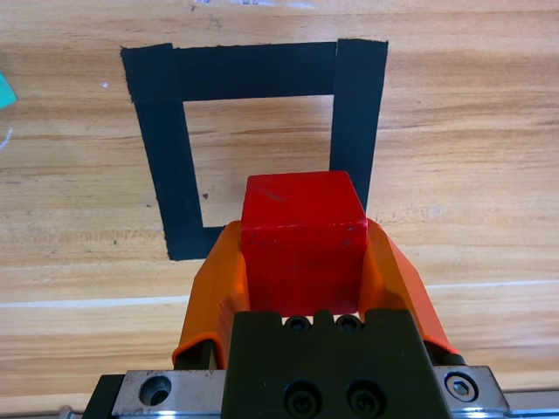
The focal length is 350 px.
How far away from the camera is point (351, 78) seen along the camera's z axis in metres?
0.14

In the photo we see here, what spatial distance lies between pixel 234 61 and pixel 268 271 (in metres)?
0.08

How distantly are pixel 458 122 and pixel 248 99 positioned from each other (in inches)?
3.62

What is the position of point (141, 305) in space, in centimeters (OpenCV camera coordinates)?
(-8.0, 5.5, 20.1)

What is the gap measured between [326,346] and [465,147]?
129 mm

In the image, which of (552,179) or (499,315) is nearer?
(552,179)

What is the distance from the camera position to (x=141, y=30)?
12.7 centimetres

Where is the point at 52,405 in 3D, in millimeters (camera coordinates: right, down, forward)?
(-166, 143, 251)

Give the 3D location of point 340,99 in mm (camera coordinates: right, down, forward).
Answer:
(26, -47, 143)

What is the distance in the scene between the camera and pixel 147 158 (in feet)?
0.50

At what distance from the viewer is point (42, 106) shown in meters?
0.14

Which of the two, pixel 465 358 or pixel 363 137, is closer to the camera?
pixel 363 137

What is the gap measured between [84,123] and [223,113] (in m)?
0.06

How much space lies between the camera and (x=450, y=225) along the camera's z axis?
0.587 feet

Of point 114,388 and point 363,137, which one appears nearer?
point 114,388

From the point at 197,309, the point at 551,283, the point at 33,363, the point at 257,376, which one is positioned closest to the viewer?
the point at 257,376

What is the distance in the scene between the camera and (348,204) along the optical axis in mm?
116

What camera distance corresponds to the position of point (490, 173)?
16.4 cm

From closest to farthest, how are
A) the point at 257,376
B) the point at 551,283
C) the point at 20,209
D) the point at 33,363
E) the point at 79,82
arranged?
1. the point at 257,376
2. the point at 79,82
3. the point at 20,209
4. the point at 551,283
5. the point at 33,363

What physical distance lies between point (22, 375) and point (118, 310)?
10.0cm

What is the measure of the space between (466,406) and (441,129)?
11.8 centimetres

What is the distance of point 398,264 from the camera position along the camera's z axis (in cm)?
10.5

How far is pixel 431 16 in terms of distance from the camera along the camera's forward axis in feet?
0.42
